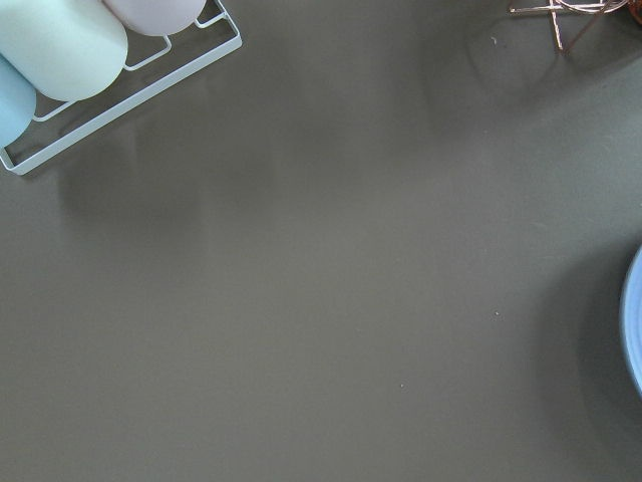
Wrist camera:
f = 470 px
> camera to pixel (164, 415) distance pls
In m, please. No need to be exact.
0.37
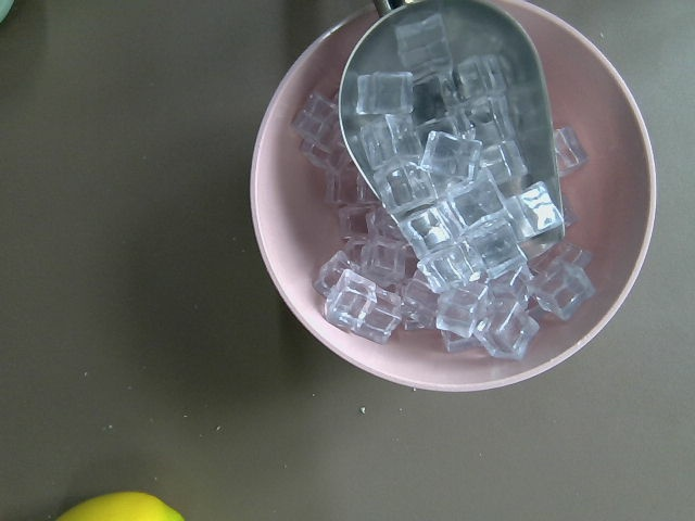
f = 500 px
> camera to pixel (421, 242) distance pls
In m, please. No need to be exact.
0.26
